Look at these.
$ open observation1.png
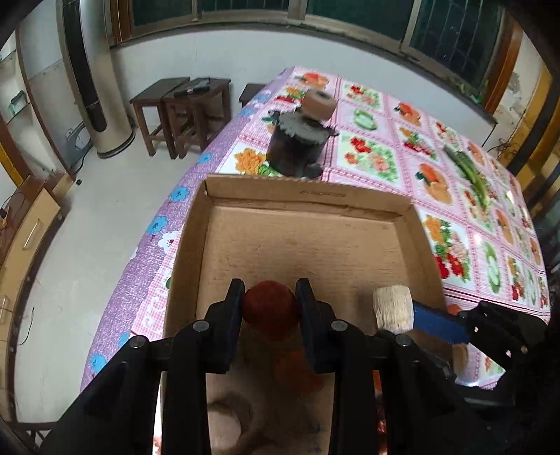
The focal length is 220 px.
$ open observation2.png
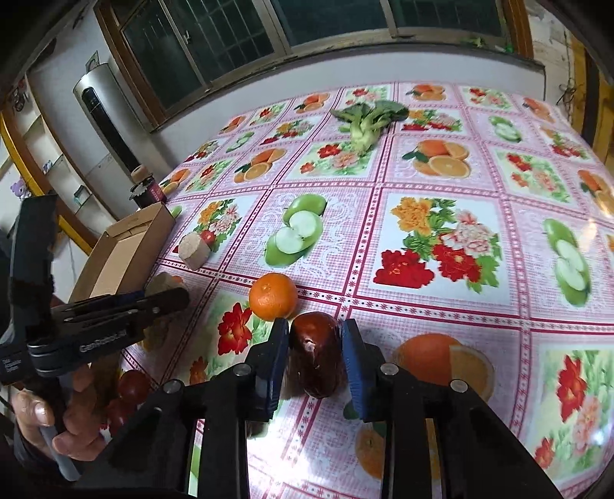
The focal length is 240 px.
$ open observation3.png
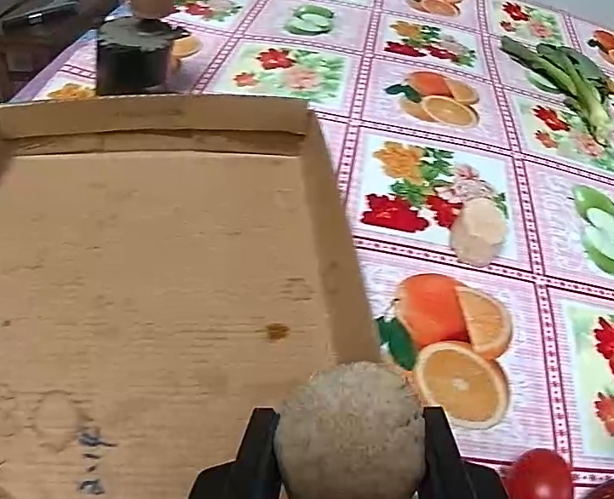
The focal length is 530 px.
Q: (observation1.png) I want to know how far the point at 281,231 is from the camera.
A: Roughly 18.8 cm from the viewpoint.
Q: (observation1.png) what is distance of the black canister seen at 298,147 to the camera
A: It's about 20.2 cm away.
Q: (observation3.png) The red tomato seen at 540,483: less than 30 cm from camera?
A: yes
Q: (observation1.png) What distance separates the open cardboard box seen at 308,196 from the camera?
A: Maybe 18.2 cm.
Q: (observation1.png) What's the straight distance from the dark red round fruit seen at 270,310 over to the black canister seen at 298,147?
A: They're about 16.1 cm apart.
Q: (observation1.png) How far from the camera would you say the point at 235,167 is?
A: 22.5 cm, roughly.
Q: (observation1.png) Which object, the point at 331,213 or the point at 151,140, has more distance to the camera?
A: The point at 151,140 is the farther one.
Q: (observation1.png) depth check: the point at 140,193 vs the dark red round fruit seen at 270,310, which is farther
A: I'd go with the point at 140,193.
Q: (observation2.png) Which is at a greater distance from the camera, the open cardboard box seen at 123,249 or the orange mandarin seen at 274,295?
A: The open cardboard box lies farther out.
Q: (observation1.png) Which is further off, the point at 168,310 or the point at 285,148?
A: The point at 285,148 is further away.
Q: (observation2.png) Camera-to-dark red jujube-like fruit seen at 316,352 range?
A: 10.7 cm from the camera.
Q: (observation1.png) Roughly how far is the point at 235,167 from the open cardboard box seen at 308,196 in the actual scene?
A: Around 9.1 cm, point to point.
